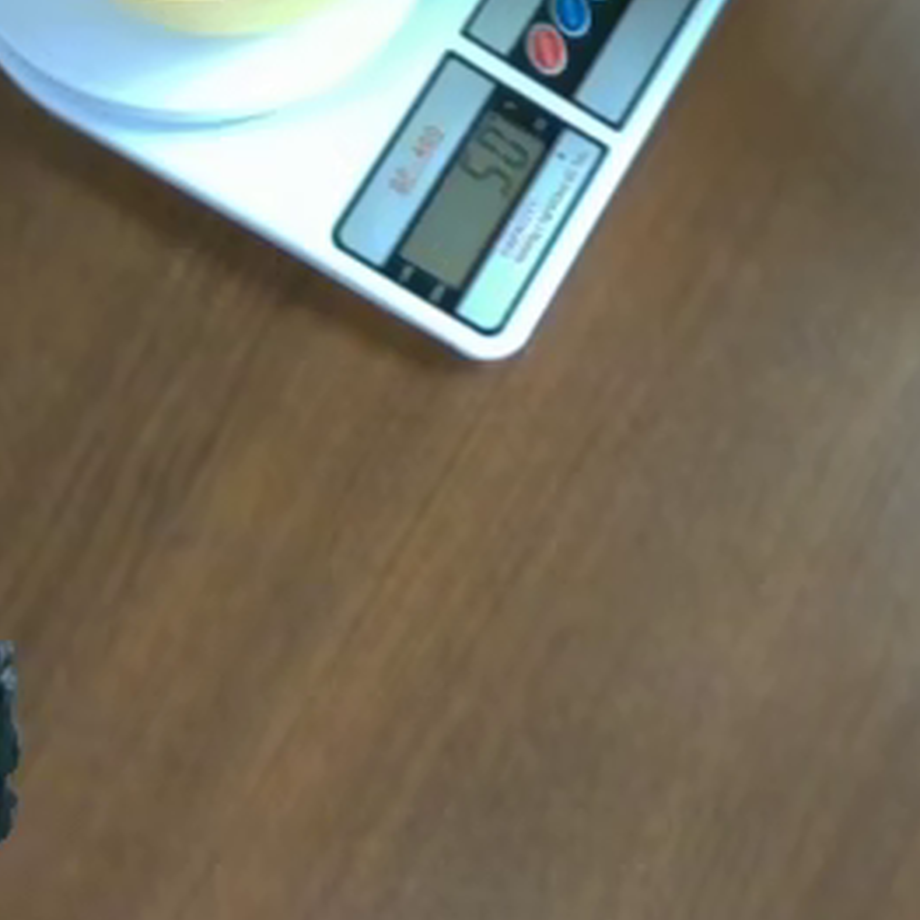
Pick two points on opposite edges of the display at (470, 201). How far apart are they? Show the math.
Real size ≈ 5.1 cm
Opposite edges: (428, 270), (519, 124)
Size in pixels = sqrt((519 - 428)^2 + (270 - 124)^2) = 172 px
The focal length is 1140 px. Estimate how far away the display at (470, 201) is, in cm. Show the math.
Depth = focal length * real size / size in pixels = 1140 * 5.1 / 172 = 33.8 cm
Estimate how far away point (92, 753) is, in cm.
30.9
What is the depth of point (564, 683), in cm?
32.0
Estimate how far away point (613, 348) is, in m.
0.342
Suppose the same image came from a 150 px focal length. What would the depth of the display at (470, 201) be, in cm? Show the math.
Depth = focal length * real size / size in pixels = 150 * 5.1 / 172 = 4.4 cm
